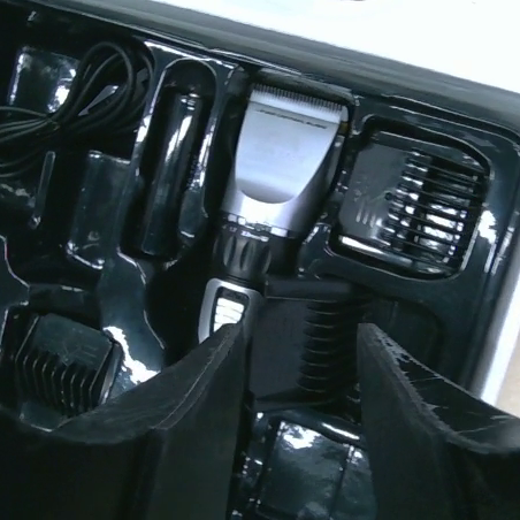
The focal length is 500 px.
If a person described the black-and-silver clipper as being to the left of the black comb attachment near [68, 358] here, did they get it right?
Answer:
no
If the black comb attachment drifted to the left in the image and the black-and-silver clipper didn't move, would the two get closer horizontally?
Answer:
no
